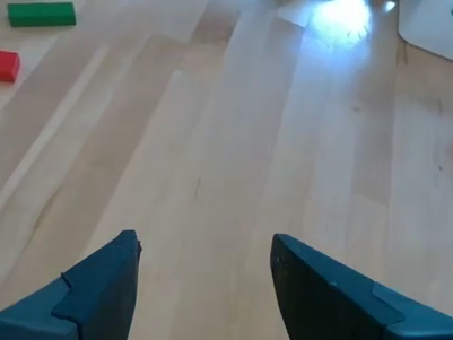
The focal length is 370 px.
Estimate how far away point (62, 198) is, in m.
0.34
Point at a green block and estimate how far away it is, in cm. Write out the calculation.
Location: (40, 14)
Edge pixels: (8, 14), (75, 14)
Size in the image = 75 - 8 = 67 px
Physical size ≈ 7.5 cm
Depth = focal length × physical size / size in the image = 370 × 7.5 / 67 = 41.4 cm
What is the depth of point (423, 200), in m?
0.42
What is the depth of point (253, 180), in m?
0.39
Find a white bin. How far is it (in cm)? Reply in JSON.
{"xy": [446, 9], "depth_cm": 50.2}
